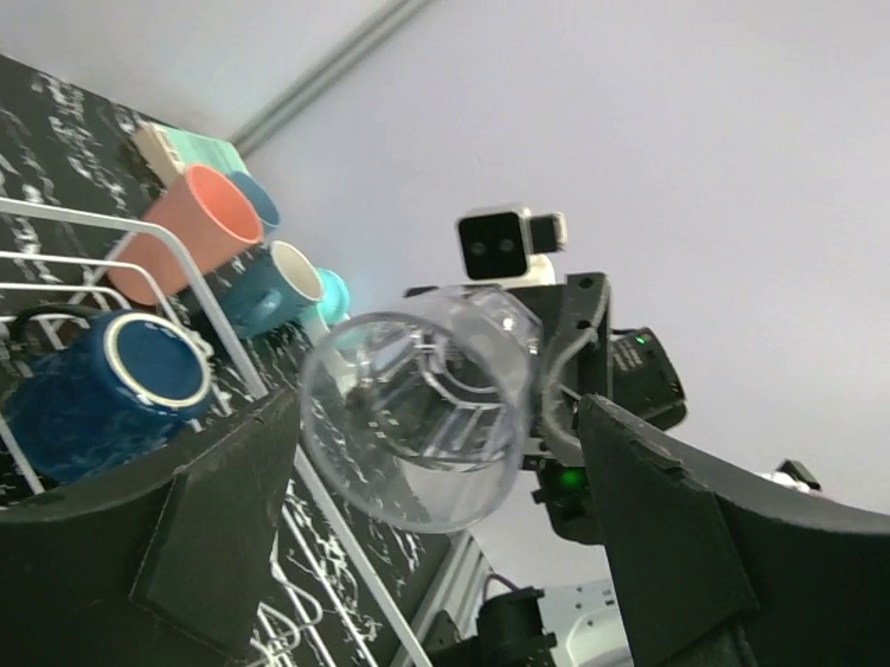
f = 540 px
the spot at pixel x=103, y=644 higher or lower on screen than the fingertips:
lower
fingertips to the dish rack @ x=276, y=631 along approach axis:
18mm
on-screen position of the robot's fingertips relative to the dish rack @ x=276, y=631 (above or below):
above
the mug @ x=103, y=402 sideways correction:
197mm to the left
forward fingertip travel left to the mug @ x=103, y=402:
89mm
